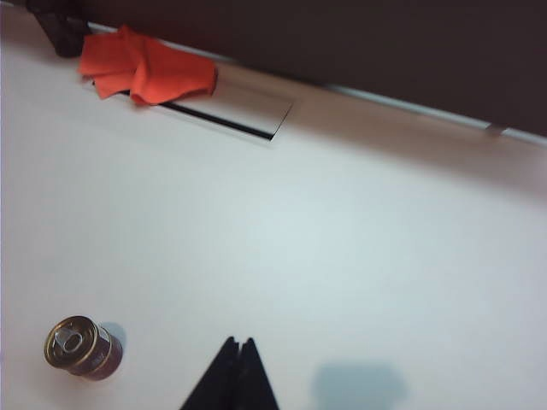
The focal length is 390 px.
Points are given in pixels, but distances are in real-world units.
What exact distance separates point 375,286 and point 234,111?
377 mm

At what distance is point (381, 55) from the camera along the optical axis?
1.858 feet

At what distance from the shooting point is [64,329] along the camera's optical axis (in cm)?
41.0

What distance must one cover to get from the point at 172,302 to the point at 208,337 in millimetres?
68

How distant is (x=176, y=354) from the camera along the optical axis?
461mm

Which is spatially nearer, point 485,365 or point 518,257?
point 485,365

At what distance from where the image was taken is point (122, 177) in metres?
0.610

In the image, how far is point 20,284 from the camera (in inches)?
20.58

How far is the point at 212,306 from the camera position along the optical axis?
48.9 centimetres

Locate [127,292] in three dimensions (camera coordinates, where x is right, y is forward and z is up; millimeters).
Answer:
(-195, 506, -115)

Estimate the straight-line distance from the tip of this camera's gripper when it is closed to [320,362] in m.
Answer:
0.384

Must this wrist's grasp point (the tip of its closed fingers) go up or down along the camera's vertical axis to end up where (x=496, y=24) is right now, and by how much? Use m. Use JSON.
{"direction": "up", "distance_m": 0.249}

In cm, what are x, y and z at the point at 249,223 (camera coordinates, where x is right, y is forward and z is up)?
(-4.2, 55.1, -2.8)

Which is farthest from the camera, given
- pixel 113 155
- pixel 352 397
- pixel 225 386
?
pixel 113 155

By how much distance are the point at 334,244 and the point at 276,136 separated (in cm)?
21.5

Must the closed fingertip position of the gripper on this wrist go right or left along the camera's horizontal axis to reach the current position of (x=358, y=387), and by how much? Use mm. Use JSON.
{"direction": "right", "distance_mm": 97}

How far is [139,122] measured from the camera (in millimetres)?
672

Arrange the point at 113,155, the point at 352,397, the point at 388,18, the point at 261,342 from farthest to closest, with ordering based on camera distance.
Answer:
the point at 113,155, the point at 388,18, the point at 261,342, the point at 352,397

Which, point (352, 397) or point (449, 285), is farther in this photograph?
point (449, 285)

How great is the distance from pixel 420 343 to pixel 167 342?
0.297m

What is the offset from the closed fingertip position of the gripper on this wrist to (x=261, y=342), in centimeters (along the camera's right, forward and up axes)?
(-1.2, 36.6, -12.8)

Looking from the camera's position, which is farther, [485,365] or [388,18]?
[388,18]

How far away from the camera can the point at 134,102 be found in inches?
27.56

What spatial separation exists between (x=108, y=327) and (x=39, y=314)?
9.6 cm

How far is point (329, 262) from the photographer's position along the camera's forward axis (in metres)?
0.511

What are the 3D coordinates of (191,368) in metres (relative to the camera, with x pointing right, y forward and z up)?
(-0.100, 0.451, -0.191)

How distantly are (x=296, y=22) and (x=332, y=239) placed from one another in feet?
1.068
